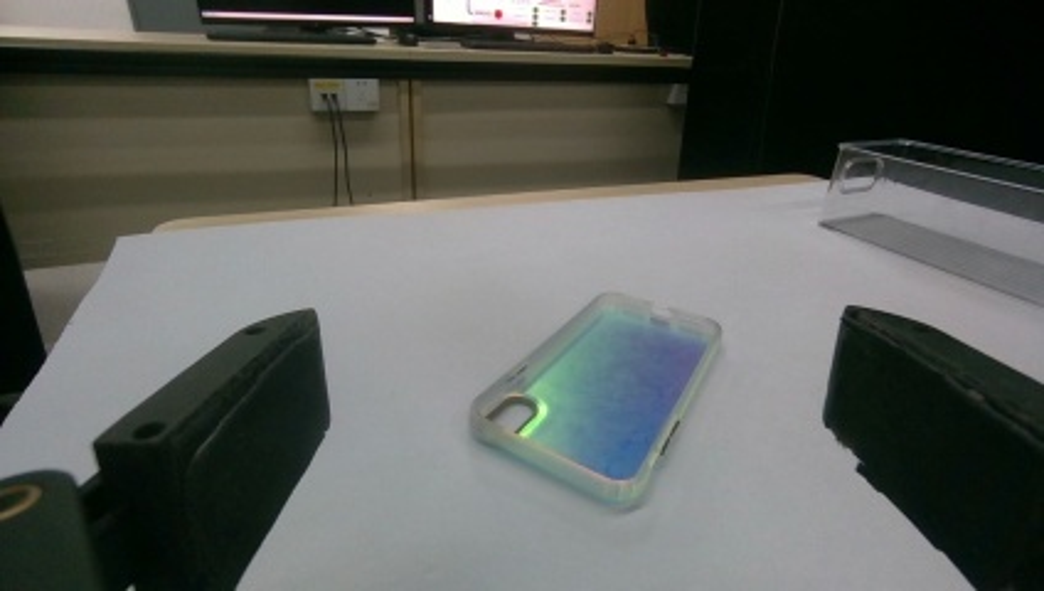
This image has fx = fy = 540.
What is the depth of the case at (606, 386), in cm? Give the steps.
True span ≈ 8.0 cm
Endpoints: (534, 350), (679, 423)
Span in the image = √((679 - 534)² + (423 - 350)²) = 162 px
Distance = focal length · true span / span in the image = 540 · 8.0 / 162 = 26.7 cm
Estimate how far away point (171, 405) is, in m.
0.06
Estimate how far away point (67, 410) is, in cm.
22.6
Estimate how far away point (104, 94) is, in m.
1.17
